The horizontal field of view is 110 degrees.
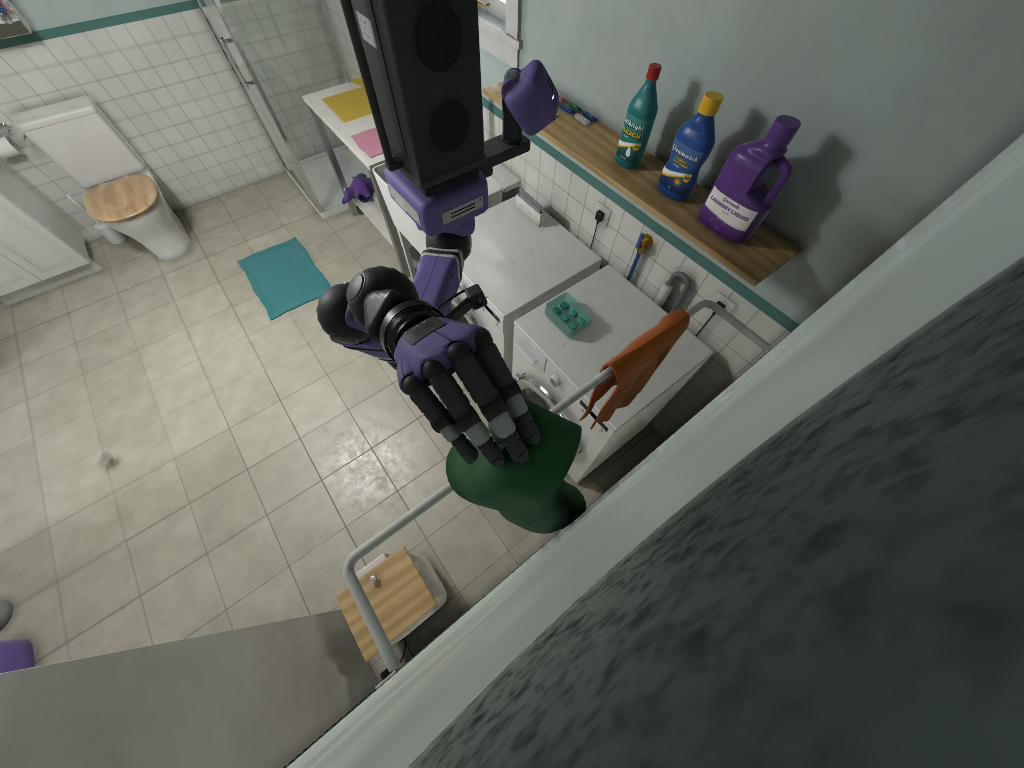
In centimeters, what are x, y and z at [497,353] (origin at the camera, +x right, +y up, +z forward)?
(-1.1, 2.3, 26.8)

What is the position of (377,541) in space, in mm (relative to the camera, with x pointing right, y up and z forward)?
(-200, -235, 541)

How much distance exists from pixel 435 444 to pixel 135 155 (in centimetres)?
298.0

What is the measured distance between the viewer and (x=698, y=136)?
3.247ft

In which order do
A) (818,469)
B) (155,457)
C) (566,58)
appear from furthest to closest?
(155,457)
(566,58)
(818,469)

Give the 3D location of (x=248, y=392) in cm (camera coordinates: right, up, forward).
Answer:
(-164.1, -5.3, 226.0)

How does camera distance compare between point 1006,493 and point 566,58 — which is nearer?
point 1006,493

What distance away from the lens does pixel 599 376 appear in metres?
0.681

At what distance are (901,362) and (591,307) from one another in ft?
3.609

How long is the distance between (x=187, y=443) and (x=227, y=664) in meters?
1.678

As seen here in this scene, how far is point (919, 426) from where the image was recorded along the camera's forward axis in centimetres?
30.7

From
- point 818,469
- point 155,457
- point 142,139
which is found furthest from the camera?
point 142,139

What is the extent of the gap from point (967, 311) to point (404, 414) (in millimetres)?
2157

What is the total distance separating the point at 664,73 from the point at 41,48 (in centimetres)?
352.9

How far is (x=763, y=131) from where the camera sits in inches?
38.60

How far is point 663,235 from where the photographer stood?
4.612 feet

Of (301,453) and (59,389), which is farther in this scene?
(59,389)

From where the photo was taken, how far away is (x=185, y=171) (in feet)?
9.501

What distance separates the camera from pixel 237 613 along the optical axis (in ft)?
5.625

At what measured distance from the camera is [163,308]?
2.556 meters

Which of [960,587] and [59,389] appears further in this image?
[59,389]

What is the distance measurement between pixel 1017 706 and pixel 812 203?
4.052ft

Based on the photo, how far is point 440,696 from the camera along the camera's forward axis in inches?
0.88
